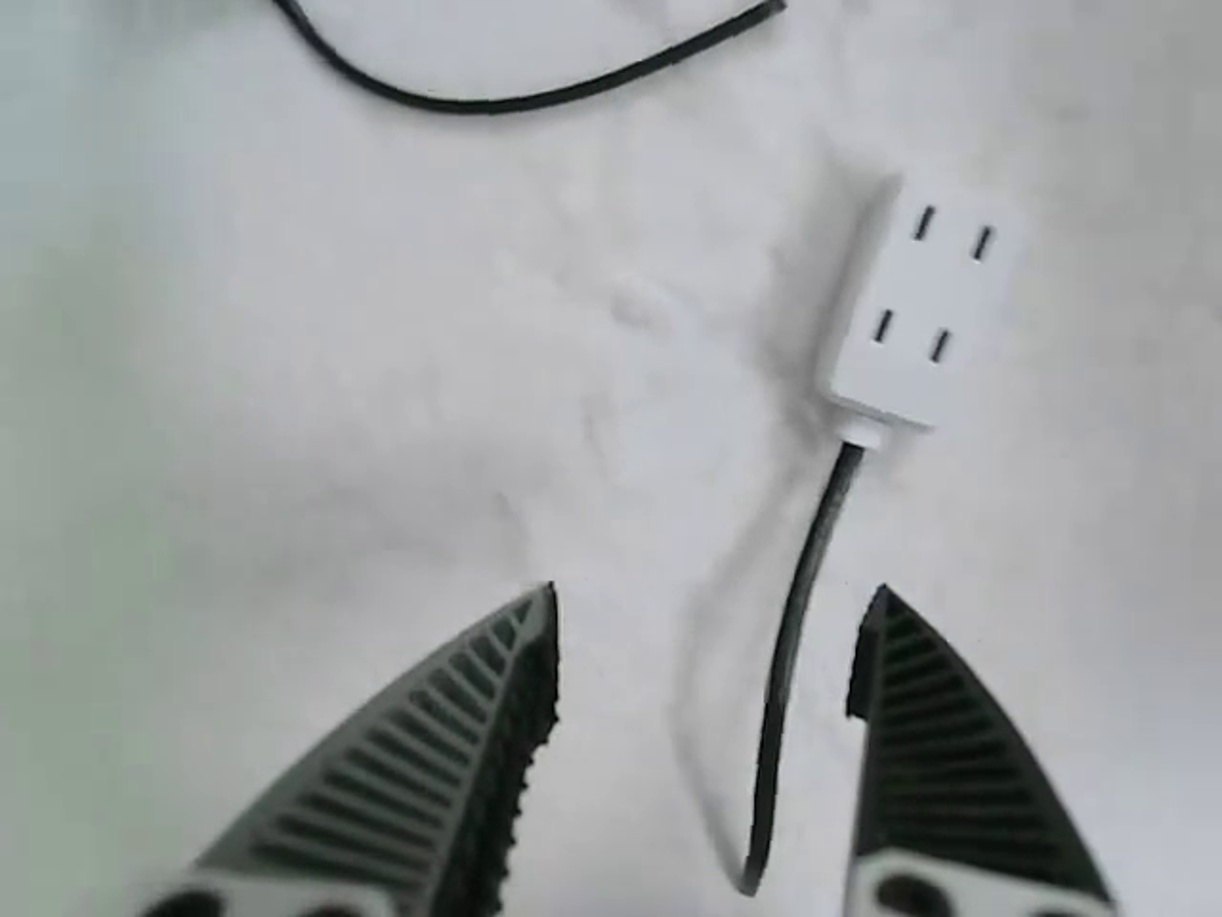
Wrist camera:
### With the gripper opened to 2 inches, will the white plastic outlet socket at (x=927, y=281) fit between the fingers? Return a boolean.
true

